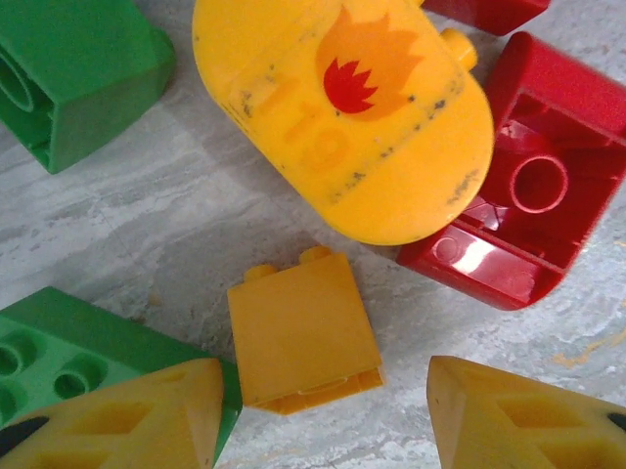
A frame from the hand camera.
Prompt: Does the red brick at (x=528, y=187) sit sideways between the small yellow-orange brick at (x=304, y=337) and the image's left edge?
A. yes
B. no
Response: B. no

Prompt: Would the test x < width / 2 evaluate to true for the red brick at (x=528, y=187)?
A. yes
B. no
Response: B. no

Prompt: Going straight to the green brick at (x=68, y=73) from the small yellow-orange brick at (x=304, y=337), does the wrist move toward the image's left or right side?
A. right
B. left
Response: B. left

